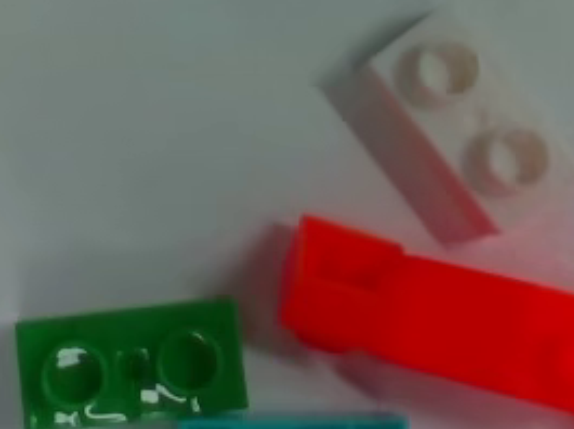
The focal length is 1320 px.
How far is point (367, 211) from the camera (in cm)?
19.4
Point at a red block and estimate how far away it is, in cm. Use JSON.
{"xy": [512, 336], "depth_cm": 17.8}
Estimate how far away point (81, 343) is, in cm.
18.2
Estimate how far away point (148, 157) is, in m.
0.194
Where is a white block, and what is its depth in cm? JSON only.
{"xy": [479, 135], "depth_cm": 18.6}
